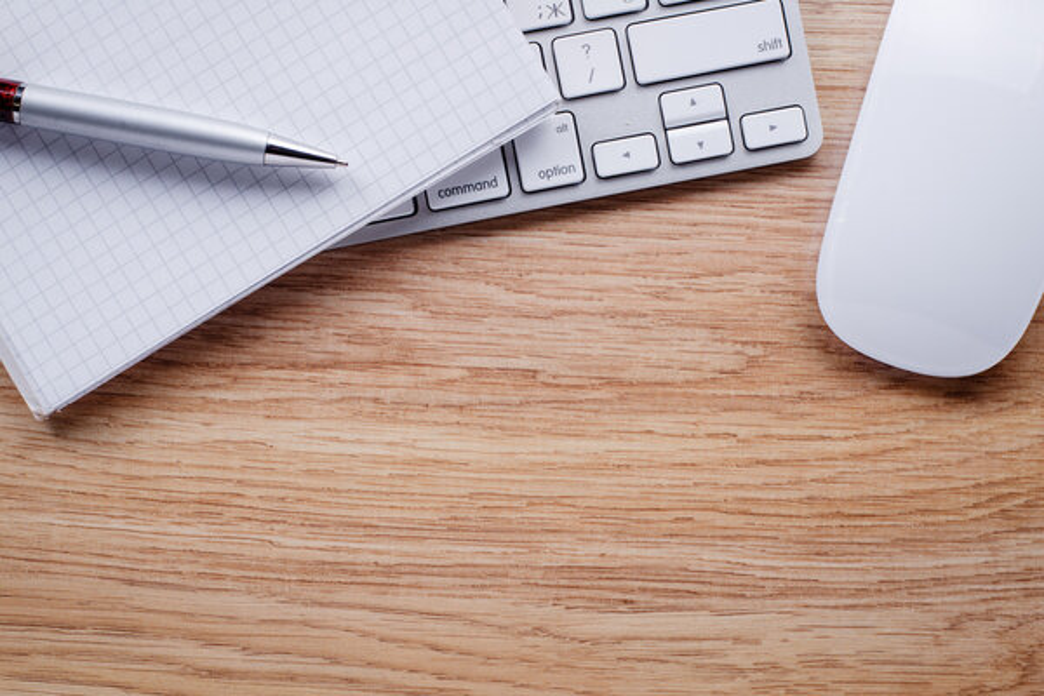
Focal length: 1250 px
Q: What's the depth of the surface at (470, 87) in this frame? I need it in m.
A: The distance from the camera to the surface at (470, 87) is 0.296 m.
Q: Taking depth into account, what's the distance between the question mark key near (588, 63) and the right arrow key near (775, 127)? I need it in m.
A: The distance separating the question mark key near (588, 63) and the right arrow key near (775, 127) is roughly 0.048 m.
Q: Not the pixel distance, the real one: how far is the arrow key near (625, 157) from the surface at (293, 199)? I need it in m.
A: The arrow key near (625, 157) and the surface at (293, 199) sit about 0.080 m from each other.
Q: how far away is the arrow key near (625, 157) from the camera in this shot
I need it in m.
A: The distance from the camera to the arrow key near (625, 157) is 0.301 m.
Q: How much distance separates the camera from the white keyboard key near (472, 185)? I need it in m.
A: The scene depth at the white keyboard key near (472, 185) is 0.303 m.
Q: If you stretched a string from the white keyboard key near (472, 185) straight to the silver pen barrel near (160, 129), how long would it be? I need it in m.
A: A string stretched from the white keyboard key near (472, 185) to the silver pen barrel near (160, 129) would measure 0.073 m.
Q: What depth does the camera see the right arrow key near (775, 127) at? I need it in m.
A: From the lens, the right arrow key near (775, 127) is about 0.303 m away.
